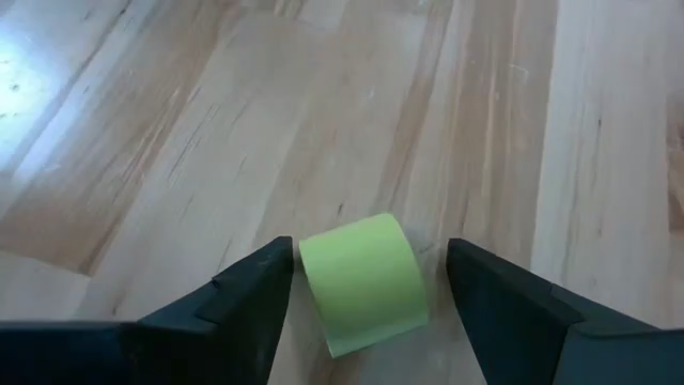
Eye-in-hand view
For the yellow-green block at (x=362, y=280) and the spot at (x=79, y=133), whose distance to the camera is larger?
The spot at (x=79, y=133) sits farther back.
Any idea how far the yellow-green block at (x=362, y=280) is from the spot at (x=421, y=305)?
My estimate is 0.7 inches.
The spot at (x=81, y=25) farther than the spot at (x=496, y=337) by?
About 2.2 inches further away.
